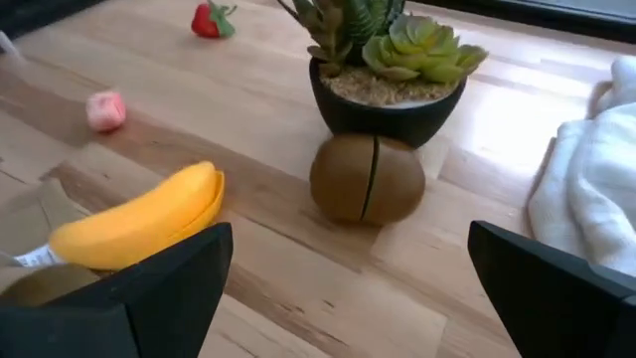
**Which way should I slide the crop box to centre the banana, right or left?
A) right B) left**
B

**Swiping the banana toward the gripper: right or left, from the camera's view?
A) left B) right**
B

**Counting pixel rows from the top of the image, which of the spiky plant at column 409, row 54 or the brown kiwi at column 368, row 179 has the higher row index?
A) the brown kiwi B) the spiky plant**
A

